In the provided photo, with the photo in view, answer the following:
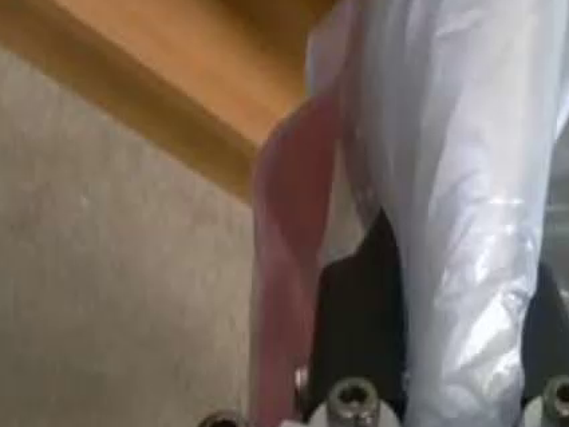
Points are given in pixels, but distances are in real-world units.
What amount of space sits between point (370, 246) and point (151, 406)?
364 mm

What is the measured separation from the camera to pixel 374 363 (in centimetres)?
10.1

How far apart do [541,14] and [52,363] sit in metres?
0.386

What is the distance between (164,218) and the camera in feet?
1.673

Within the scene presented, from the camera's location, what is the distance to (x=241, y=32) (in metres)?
0.526

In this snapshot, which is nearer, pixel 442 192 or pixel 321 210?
pixel 442 192

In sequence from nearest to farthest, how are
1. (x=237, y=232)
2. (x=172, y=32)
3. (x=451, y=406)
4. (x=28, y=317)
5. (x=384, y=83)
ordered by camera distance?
(x=451, y=406)
(x=384, y=83)
(x=28, y=317)
(x=172, y=32)
(x=237, y=232)

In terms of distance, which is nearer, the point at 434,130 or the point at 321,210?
the point at 434,130

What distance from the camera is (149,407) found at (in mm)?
452

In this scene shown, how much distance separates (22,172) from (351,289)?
1.278 ft

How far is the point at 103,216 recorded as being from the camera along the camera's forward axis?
1.578 ft

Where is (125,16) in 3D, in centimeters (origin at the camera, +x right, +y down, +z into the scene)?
(-10.5, -9.9, 46.1)

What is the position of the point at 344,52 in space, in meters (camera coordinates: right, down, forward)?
(0.013, -0.025, 0.139)

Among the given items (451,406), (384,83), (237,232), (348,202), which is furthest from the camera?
(237,232)

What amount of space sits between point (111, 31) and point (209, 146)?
0.103 meters

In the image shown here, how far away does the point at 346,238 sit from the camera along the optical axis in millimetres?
132

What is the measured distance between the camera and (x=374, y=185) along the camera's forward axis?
0.396ft

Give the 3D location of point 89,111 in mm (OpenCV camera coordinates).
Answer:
(-140, -55, 499)

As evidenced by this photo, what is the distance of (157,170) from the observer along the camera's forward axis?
52.0 centimetres

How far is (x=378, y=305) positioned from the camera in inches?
4.29

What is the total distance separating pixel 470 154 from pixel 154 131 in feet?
1.451

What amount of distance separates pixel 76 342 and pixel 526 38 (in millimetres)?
390

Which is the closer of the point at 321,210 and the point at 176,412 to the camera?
the point at 321,210
